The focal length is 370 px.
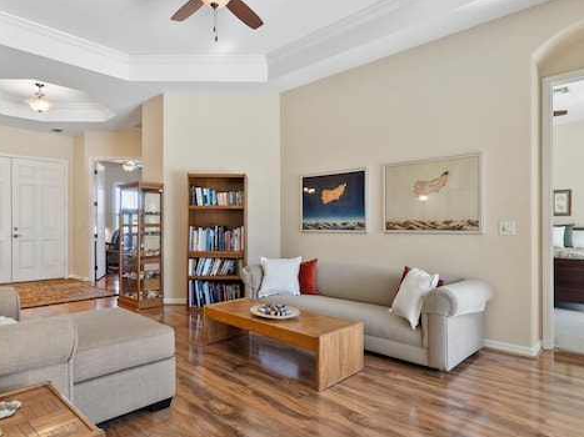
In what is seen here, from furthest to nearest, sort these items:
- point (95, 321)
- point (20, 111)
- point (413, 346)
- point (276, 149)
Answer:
point (20, 111), point (276, 149), point (413, 346), point (95, 321)

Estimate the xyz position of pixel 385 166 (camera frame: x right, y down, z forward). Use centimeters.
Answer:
(105, -58, 413)

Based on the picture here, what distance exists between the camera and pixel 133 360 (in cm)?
209

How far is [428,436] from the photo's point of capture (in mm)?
1972

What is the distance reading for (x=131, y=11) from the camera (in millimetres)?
3643

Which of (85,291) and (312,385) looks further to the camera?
(85,291)

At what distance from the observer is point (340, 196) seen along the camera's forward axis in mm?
4572

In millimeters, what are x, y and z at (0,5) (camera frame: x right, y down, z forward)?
(-2795, -2041, 3495)

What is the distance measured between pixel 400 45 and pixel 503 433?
3.50 m

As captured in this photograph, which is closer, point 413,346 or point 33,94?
point 413,346

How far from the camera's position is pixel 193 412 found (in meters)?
2.21

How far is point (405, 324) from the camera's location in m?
3.01

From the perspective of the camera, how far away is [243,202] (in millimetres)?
4973

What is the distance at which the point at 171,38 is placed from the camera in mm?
4198

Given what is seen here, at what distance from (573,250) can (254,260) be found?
14.5 feet

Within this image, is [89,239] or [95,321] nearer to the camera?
[95,321]

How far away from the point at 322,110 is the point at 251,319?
9.67 feet

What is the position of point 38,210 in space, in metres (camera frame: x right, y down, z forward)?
(-4.98, -0.15, 7.11)

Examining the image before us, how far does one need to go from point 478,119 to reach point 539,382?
228 cm

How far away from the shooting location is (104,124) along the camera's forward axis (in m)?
6.68

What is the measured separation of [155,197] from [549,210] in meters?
4.61

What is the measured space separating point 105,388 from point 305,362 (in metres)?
1.55

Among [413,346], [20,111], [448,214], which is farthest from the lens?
[20,111]
